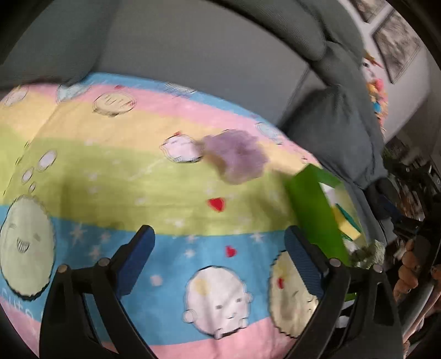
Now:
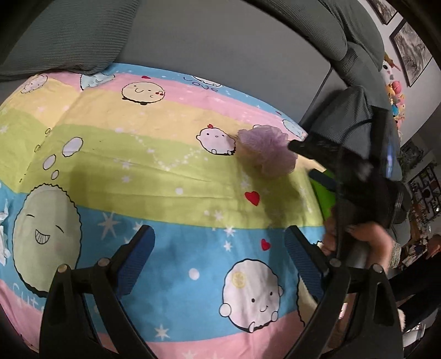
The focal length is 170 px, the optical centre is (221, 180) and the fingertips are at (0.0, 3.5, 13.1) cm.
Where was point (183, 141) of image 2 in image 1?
[148, 150]
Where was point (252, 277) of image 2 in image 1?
[217, 284]
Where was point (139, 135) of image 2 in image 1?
[107, 146]
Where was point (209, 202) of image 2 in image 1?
[171, 210]
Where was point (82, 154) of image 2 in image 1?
[56, 166]
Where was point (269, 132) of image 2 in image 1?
[236, 137]
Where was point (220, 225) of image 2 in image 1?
[183, 233]
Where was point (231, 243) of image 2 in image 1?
[193, 251]
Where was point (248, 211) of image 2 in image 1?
[212, 217]
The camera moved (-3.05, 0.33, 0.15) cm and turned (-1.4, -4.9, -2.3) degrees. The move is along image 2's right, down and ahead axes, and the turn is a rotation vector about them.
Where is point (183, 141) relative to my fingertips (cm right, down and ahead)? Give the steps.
Same point in image 1: (148, 150)
Lens distortion: too large to triangulate
Depth by eye ~ 24.2 cm
Right of the camera ~ -5.6 cm
Down from the camera ~ -5.8 cm
From the fingertips = (right, down, depth) - fingertips = (-5.6, -5.8, 24.2) - (0.0, 3.5, 13.1) = (-5.6, -9.3, 11.1) cm
Would the fingertips close on that exact spot? no
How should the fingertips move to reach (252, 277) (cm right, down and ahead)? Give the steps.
Same point in image 1: (217, 284)
Lens distortion: too large to triangulate
Depth by eye ~ 16.8 cm
Right of the camera ~ 3.5 cm
Down from the camera ~ 11.0 cm
From the fingertips = (right, down, depth) - fingertips = (3.5, 11.0, 16.8) - (0.0, 3.5, 13.1) = (3.5, 7.5, 3.7) cm
Would the fingertips close on that exact spot? no
